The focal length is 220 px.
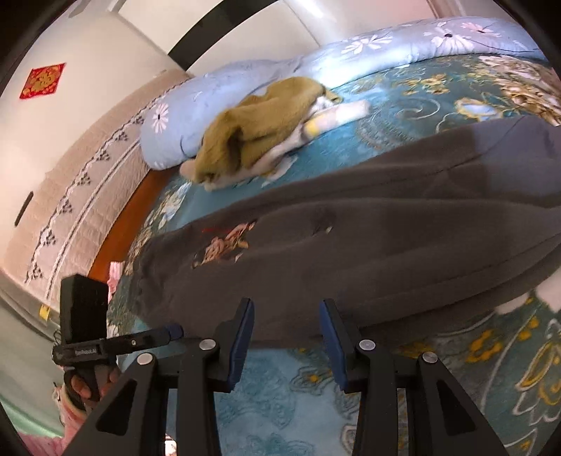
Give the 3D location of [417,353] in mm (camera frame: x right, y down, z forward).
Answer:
(89, 71, 112)

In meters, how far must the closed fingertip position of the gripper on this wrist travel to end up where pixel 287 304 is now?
0.04

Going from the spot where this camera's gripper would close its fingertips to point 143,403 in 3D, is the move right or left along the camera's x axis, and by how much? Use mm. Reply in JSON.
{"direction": "left", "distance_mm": 44}

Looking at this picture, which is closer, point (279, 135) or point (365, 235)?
point (365, 235)

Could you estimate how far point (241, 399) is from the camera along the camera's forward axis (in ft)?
0.55

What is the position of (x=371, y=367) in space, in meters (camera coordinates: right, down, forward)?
(0.030, 0.042, 0.062)

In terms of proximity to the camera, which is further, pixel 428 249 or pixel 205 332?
pixel 205 332

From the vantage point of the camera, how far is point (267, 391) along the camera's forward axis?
159mm

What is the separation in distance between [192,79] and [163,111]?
23.1 cm

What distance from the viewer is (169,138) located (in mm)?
772

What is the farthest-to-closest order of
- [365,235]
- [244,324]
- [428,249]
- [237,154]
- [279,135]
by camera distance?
[237,154] > [279,135] > [365,235] > [428,249] > [244,324]

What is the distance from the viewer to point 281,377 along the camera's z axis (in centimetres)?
16.1

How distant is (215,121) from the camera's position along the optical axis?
0.33 m

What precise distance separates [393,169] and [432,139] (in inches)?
2.10

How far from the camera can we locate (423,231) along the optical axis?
0.12m

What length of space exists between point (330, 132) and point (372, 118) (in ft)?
0.25

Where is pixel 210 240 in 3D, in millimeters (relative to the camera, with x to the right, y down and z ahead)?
(-104, -9, 291)

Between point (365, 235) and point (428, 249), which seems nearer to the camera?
point (428, 249)

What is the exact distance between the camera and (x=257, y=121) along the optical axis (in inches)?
12.38

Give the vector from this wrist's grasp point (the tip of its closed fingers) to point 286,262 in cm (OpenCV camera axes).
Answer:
(0.1, -2.3, 6.0)

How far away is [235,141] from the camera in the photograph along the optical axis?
1.101 feet

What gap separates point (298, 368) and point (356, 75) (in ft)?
2.01

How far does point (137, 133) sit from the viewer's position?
2.850 feet

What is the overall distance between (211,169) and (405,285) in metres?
0.38

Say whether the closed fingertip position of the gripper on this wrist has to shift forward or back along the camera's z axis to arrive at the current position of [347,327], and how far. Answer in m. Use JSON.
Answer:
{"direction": "back", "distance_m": 0.041}

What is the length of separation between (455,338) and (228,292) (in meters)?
0.20

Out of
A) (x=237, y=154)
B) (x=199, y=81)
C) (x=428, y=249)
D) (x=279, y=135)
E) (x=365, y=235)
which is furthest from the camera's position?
(x=199, y=81)
